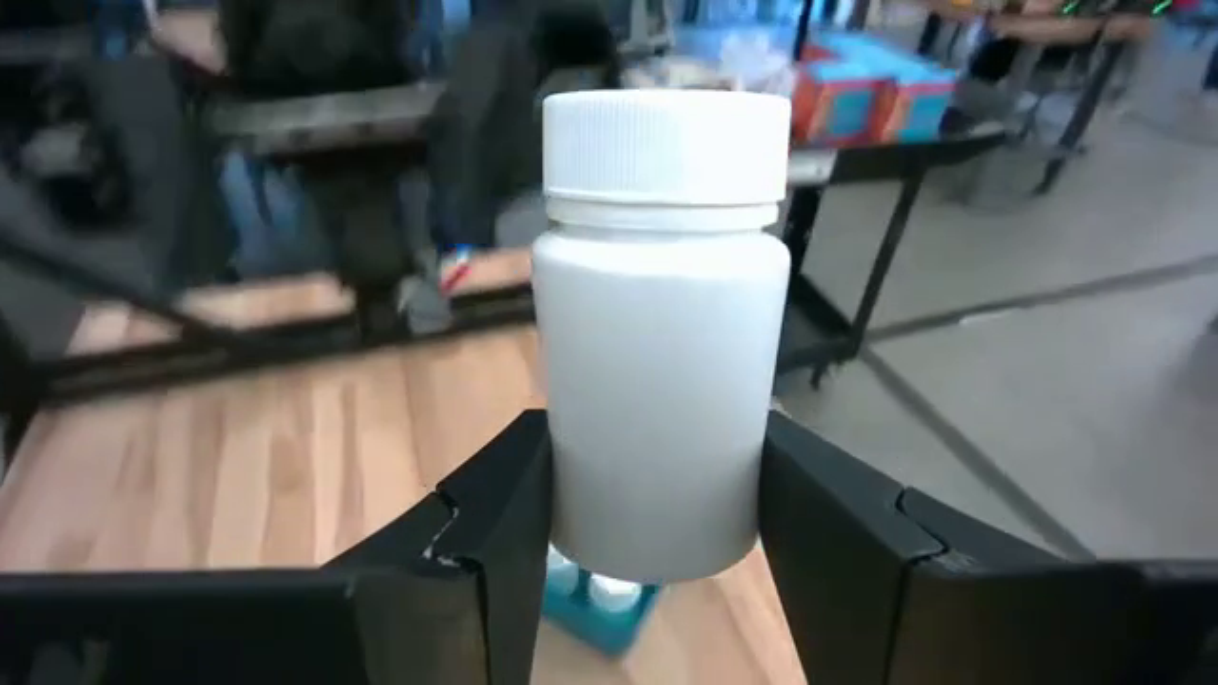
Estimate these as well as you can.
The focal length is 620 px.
gripper aperture needed for the bottle at (661, 269)? Use centimetres. Round it. 3cm
How long does the bottle at (661, 269) measure from end to end? Use centimetres. Round it. 7cm
